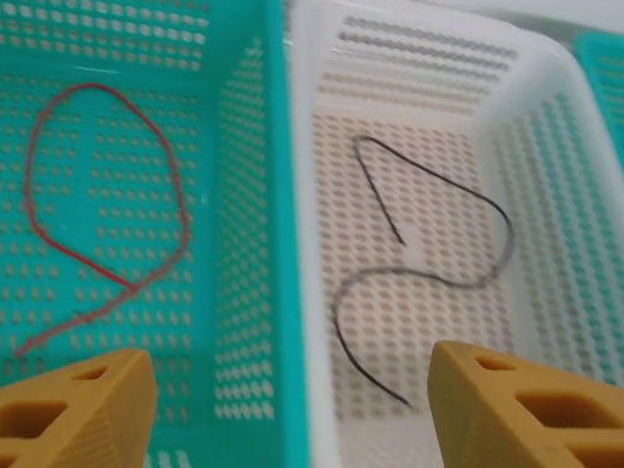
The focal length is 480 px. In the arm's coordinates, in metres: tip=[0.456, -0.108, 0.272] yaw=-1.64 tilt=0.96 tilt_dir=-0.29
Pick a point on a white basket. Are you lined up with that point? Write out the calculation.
White basket: at (307, 269)
Where the gripper would land if lowered vertically: (172, 412)
Offset right in the picture ≈ 0.055 m
Offset up in the picture ≈ 0.070 m
Picture right, in the arm's axes = (cos(yaw), sin(yaw)) = (cos(-1.64), sin(-1.64)) = (-0.069, -0.998)
Picture up, in the arm's axes = (-sin(yaw), cos(yaw)) = (0.998, -0.069)
Move = offset right * picture right + offset up * picture up = 0.055 * (-0.069, -0.998) + 0.070 * (0.998, -0.069) = (0.066, -0.060) m
Target = tip + move = (0.456, -0.108) + (0.066, -0.060) = (0.522, -0.168) m
Length of the move = sqrt(0.066^2 + (-0.060)^2) = 0.089 m
Lined up (within 0.02 m)? 0.089 >= 0.02, so no
